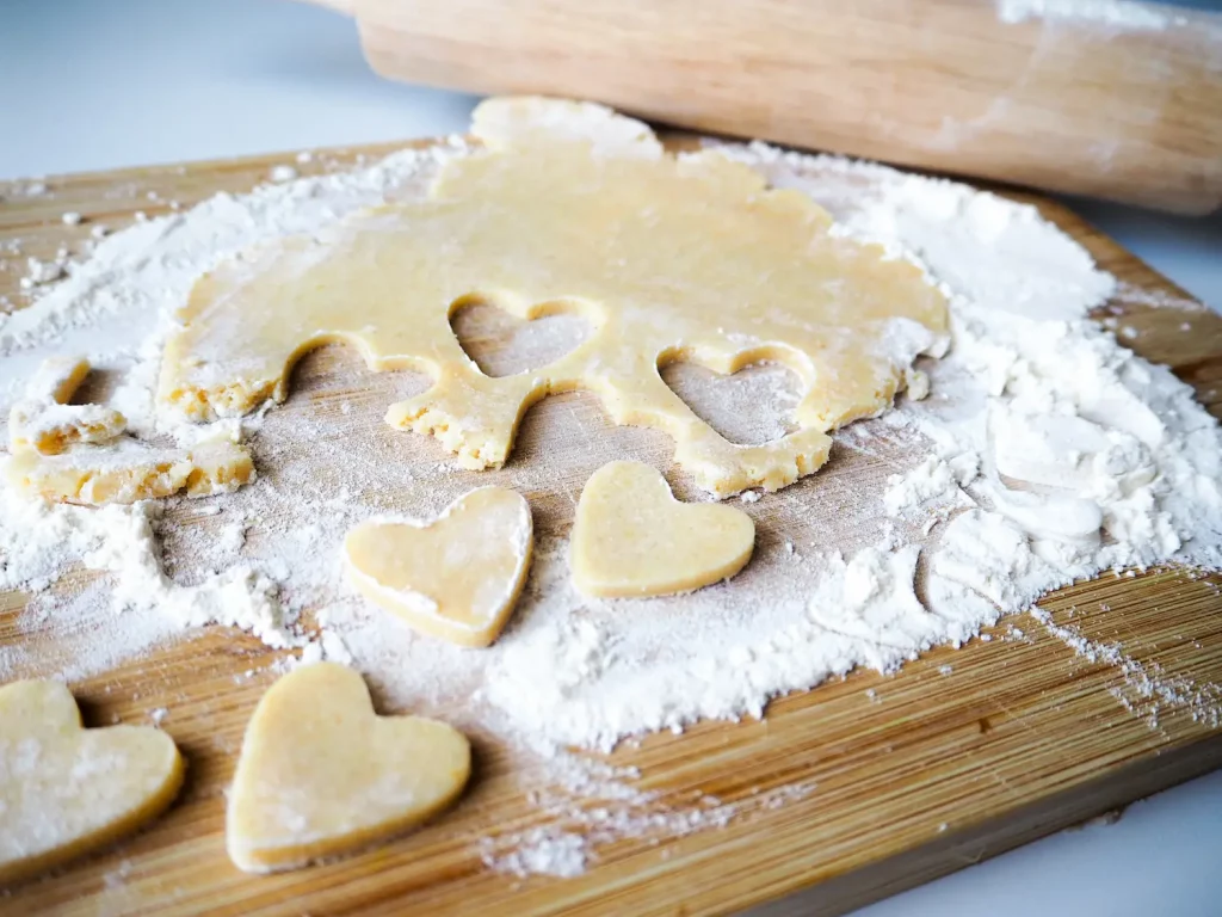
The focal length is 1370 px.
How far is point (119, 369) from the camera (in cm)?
40.1
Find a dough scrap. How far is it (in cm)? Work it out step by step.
Position in the image: (587, 263)
Edge pixels: (196, 294), (940, 300)
Span in the image = √((940 - 196)² + (300 - 294)²) = 744 px
Actual span ≈ 23.5 cm
Distance = focal length × actual span / span in the image = 1370 × 23.5 / 744 = 43.3 cm
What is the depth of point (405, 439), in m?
0.385
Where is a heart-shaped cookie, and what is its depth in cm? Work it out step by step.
Position in the image: (335, 773)
Edge pixels: (230, 805), (460, 733)
Span in the image = √((460 - 230)² + (805 - 733)²) = 241 px
Actual span ≈ 5.3 cm
Distance = focal length × actual span / span in the image = 1370 × 5.3 / 241 = 30.1 cm
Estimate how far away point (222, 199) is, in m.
0.469
